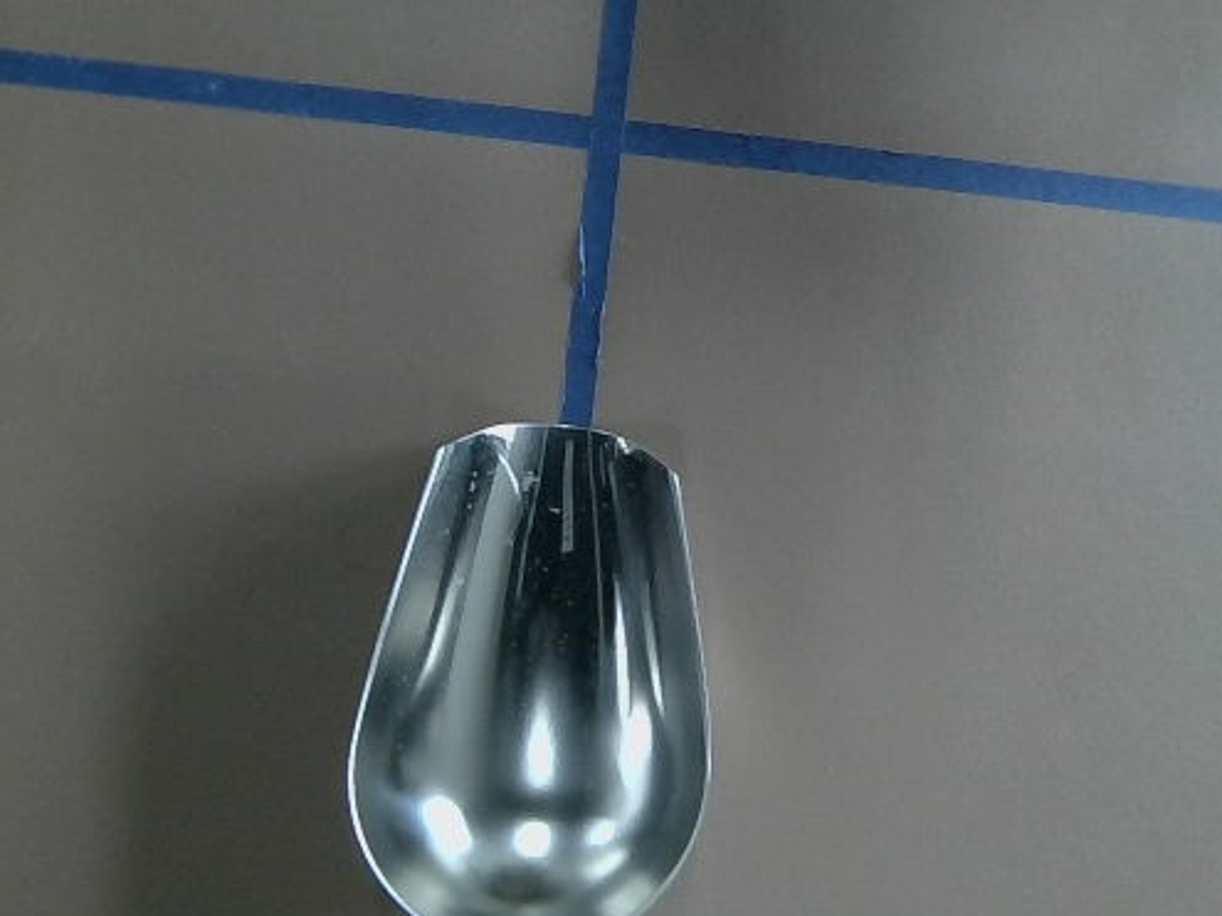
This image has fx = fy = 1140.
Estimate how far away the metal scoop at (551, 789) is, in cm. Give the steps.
Physical span: about 9.7 cm
Edges: (354, 742), (698, 824)
Span in pixels = sqrt((698 - 354)^2 + (824 - 742)^2) = 354 px
Distance from the camera = focal length * physical span / span in pixels = 1140 * 9.7 / 354 = 31.2 cm
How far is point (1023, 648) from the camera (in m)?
0.36
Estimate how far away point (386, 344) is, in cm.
34.5
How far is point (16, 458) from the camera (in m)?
0.34
